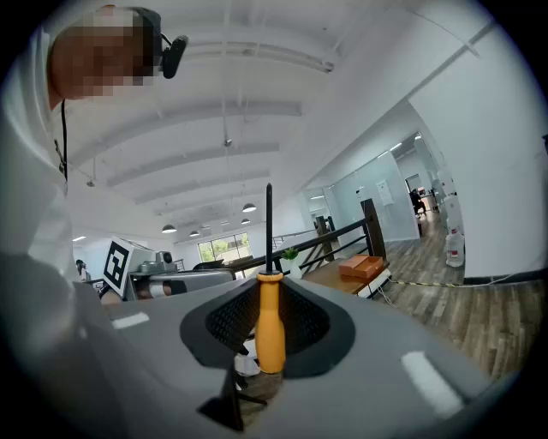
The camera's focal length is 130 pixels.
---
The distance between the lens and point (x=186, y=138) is 2.47m.
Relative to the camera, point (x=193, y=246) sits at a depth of 6.19m.
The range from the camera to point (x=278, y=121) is 2.79m.
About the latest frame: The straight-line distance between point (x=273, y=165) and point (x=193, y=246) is 5.65m.
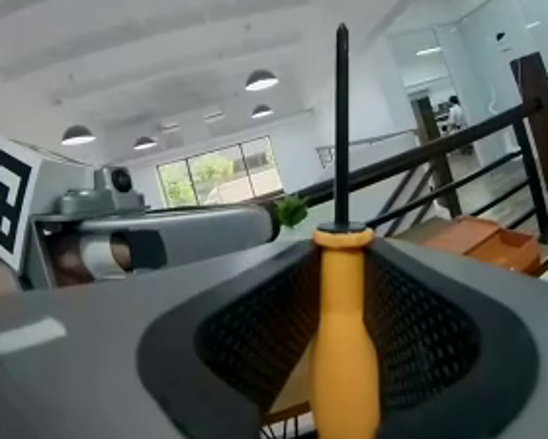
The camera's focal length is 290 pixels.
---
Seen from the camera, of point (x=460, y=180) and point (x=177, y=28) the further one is point (x=177, y=28).
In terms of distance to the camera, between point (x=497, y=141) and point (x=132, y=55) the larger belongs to point (x=132, y=55).
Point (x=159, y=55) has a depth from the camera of 4.77m.
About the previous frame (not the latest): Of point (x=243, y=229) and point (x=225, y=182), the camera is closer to point (x=225, y=182).
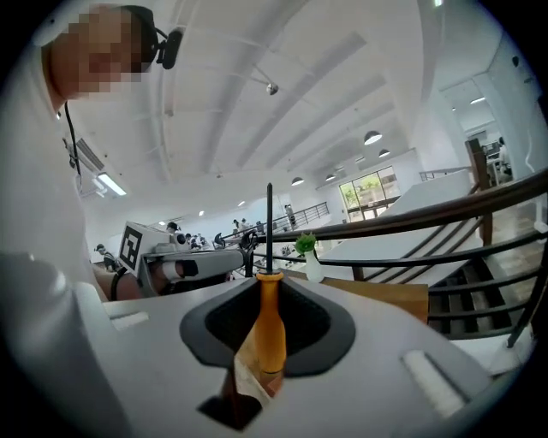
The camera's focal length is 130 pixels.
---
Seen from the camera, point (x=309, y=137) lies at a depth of 4.14m.
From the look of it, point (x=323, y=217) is 6.33m from the camera.
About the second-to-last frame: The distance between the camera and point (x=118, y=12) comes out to 3.37m.
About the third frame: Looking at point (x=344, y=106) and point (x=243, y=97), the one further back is point (x=344, y=106).
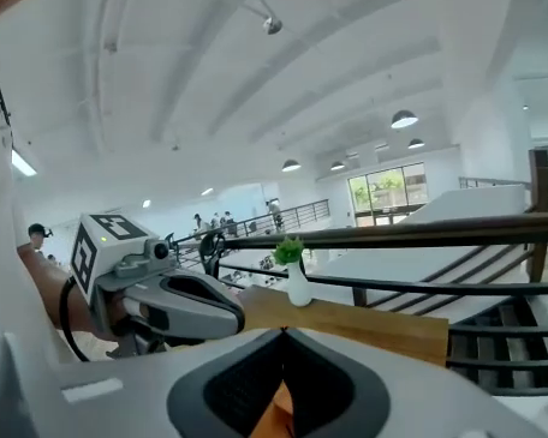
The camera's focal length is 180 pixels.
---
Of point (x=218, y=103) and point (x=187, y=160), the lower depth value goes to point (x=218, y=103).
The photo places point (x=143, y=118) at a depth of 3.24m.
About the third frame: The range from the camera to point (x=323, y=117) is 3.24m.
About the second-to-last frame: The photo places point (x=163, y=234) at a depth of 0.17m.
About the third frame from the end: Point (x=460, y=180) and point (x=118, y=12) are 4.59m apart.
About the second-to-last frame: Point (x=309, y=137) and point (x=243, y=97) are 2.75m apart.
